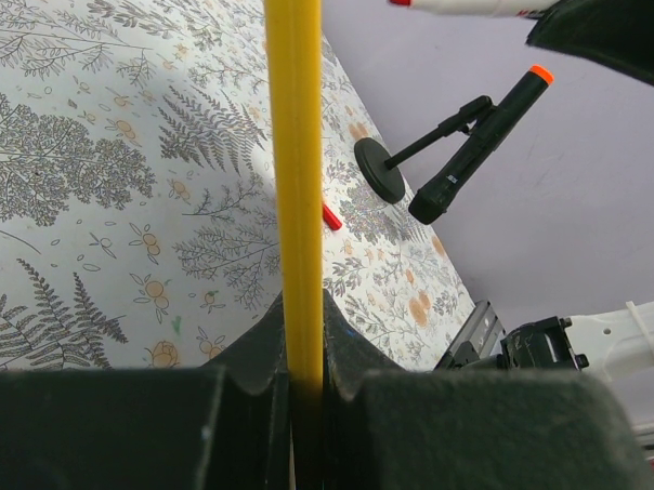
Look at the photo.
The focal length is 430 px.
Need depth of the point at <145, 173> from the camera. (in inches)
12.1in
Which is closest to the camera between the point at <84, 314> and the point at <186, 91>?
The point at <84, 314>
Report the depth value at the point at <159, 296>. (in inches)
10.7in
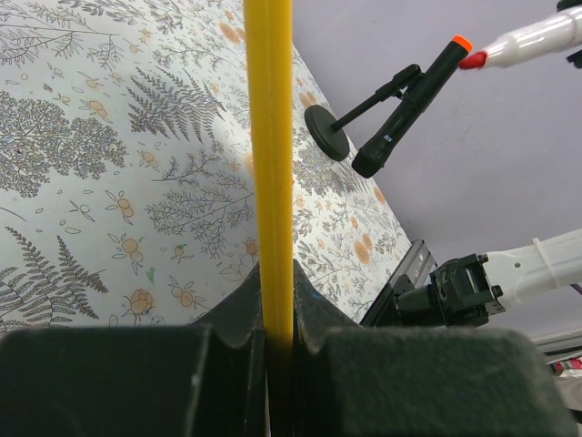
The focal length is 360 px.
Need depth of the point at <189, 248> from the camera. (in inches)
12.3in
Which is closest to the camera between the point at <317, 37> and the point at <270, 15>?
The point at <270, 15>
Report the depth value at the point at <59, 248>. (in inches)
9.2in
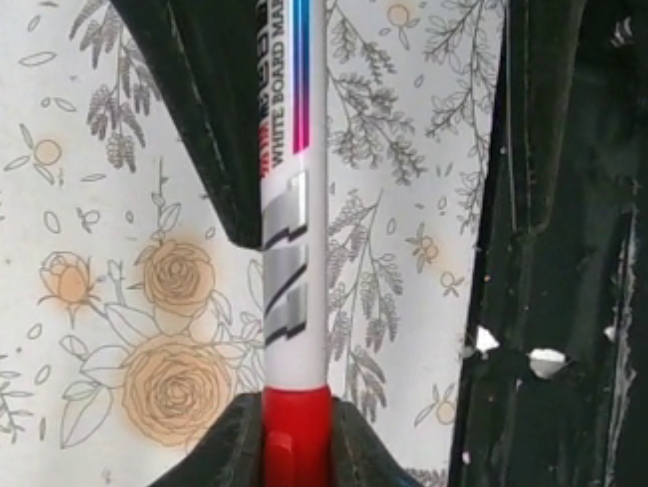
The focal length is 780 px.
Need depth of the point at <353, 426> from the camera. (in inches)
4.8in
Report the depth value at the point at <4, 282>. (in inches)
10.7in
